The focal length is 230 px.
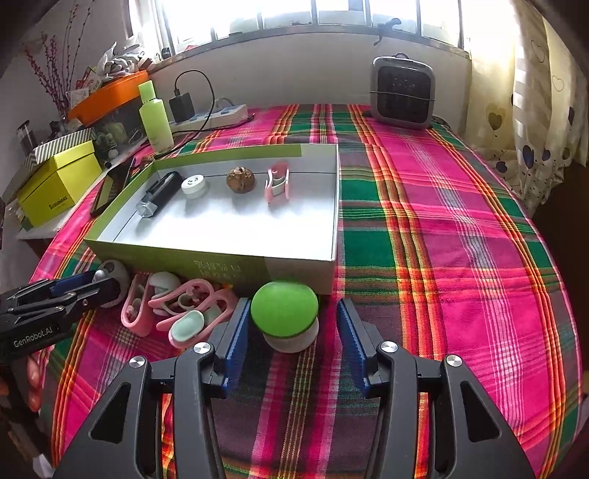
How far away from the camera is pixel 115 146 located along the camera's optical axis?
1.479 feet

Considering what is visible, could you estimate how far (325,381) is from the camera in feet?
0.354

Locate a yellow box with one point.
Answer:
(57,182)

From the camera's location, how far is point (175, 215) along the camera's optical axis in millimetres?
216

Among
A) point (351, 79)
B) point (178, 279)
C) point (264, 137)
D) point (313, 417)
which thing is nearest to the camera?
point (313, 417)

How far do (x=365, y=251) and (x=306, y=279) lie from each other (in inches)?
2.37

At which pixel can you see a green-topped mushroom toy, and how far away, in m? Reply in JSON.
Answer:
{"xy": [285, 319], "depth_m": 0.104}

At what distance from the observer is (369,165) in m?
0.243

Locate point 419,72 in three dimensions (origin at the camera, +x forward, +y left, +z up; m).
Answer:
(0.245, -0.208, 0.288)

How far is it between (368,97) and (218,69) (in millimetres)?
420

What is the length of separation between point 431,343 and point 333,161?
0.620ft

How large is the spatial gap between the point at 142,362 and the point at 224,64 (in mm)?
685

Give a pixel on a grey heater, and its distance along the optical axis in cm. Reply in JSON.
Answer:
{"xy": [403, 92], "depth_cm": 28.4}

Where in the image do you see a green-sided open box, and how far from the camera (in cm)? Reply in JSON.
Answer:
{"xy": [206, 264], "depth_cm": 13.3}

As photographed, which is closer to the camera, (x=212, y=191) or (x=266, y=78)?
(x=212, y=191)

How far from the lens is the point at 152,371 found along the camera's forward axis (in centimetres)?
6.3

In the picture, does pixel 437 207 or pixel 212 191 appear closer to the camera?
pixel 437 207

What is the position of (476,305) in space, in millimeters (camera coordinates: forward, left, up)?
(118, -131, -41)

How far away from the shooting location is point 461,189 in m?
0.206

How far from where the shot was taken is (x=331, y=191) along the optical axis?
0.210m

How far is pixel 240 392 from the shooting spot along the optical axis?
10.6 centimetres
